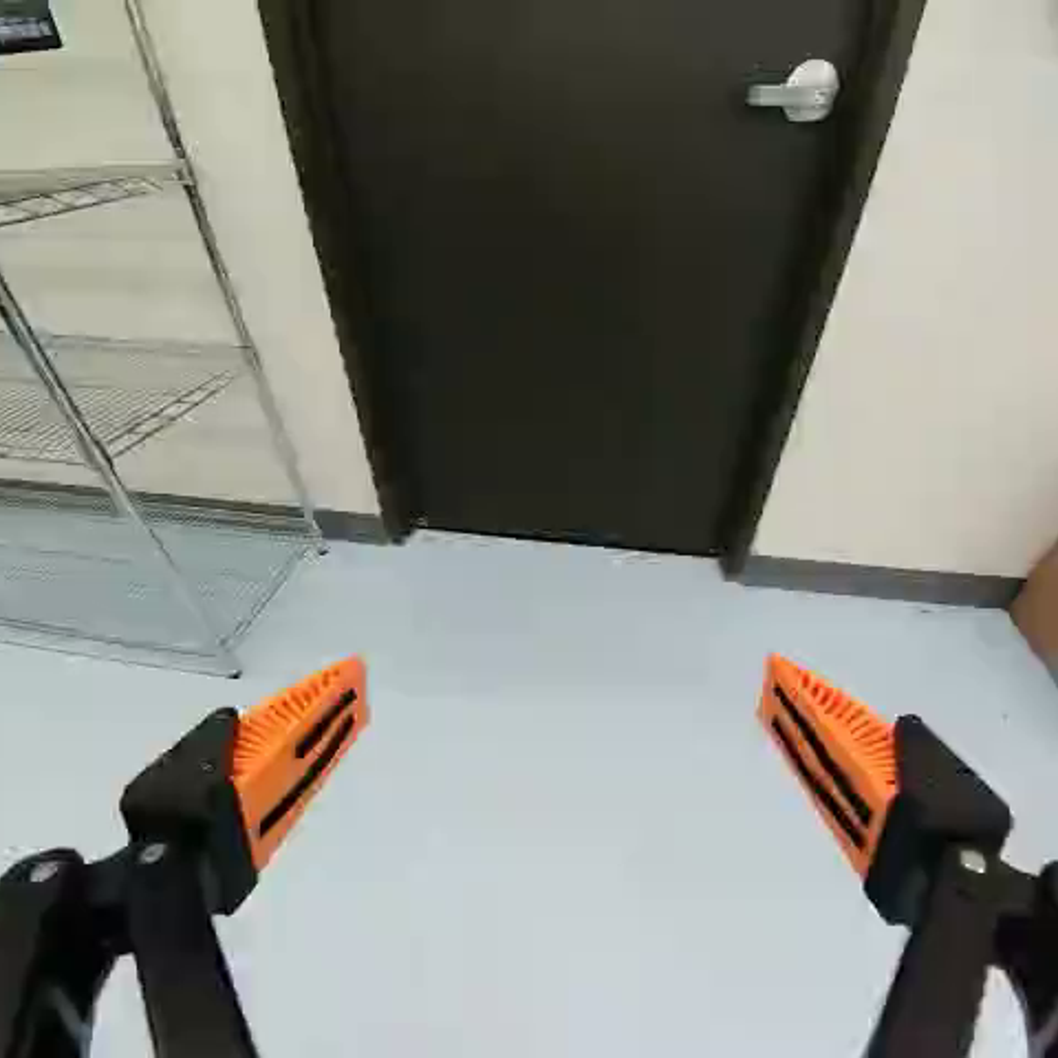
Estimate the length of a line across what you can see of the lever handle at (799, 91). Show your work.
True size ≈ 13.3 cm
Opposite edges: (748, 91), (838, 91)
Size in the image = 838 − 748 = 90 px
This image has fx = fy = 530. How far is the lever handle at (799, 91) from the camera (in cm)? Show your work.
Distance = focal length × true size ÷ size in the image = 530 × 13.3 ÷ 90 = 78.3 cm
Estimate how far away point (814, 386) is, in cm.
103.1
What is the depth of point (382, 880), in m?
0.863
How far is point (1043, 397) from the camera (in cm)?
97.1
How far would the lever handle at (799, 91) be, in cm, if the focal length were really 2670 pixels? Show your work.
Distance = focal length × true size ÷ size in the image = 2670 × 13.3 ÷ 90 = 394.6 cm
